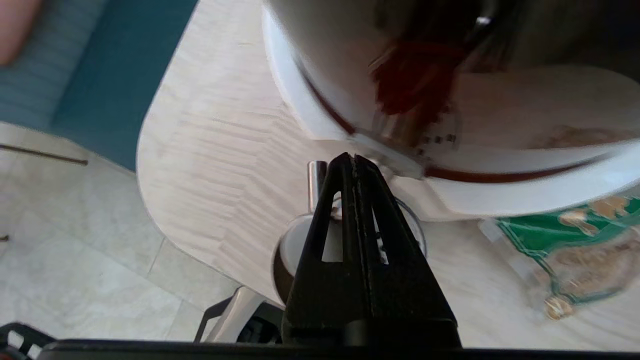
closest to cam between the spot at column 97, row 102 and the spot at column 28, row 237?
the spot at column 97, row 102
What's the distance to the spot at column 58, row 61 from the camera position?
85.3 cm
Along the viewing direction, how far away is the spot at column 162, row 165?
44.1 cm
is the spot at column 596, row 339 nearer to camera compared to the spot at column 573, row 229
Answer yes or no.
no
